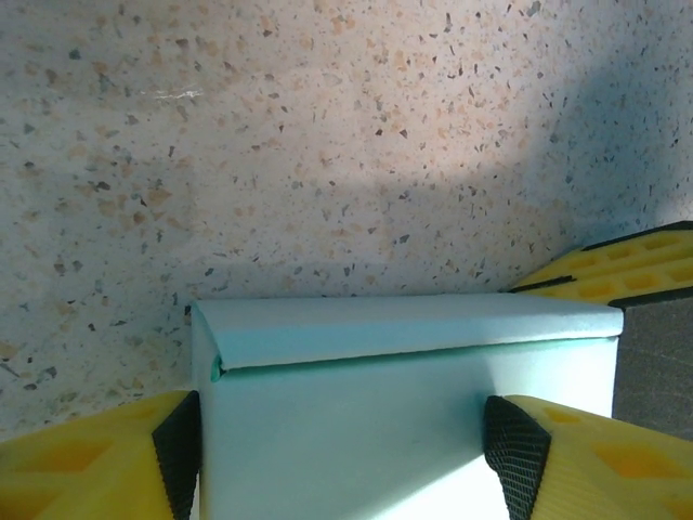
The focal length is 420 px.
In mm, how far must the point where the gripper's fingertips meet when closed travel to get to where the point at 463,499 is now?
34

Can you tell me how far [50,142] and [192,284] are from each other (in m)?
0.042

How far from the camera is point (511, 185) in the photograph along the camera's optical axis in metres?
0.147

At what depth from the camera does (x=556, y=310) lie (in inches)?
4.28

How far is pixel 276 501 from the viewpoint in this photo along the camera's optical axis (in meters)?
0.076

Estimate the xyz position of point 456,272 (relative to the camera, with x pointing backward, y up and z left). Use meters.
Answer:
(-0.140, -0.004, -0.036)

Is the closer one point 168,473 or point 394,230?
point 168,473

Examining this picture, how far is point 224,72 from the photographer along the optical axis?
100 mm

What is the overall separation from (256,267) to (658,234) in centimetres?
13.4

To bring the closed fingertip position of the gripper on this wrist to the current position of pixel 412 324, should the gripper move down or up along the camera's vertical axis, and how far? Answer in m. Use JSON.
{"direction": "up", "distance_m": 0.021}

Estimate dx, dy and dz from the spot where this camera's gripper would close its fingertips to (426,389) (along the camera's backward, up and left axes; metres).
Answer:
(0.006, 0.007, -0.015)

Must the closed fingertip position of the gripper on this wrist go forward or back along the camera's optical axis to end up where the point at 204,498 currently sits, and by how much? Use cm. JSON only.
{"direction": "back", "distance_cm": 1.8}

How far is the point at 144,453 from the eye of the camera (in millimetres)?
67

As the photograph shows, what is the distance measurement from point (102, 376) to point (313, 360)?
0.055m

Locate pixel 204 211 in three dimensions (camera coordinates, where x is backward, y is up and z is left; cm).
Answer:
(-10.2, 1.2, 3.4)

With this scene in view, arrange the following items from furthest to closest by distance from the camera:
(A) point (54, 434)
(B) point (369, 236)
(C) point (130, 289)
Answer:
(B) point (369, 236) > (C) point (130, 289) > (A) point (54, 434)

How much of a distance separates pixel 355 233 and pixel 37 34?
0.275 feet

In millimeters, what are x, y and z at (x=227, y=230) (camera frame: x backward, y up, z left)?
(-105, 7, 30)

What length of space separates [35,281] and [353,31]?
0.322 ft

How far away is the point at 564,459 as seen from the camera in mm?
66

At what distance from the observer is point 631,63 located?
0.169m

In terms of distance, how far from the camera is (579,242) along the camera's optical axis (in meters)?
0.167

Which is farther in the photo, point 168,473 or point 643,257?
point 643,257

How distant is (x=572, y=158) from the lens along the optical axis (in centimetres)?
15.9

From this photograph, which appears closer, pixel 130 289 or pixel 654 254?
pixel 130 289

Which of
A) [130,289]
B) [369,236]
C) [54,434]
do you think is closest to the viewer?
[54,434]

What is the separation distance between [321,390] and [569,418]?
4.5 cm
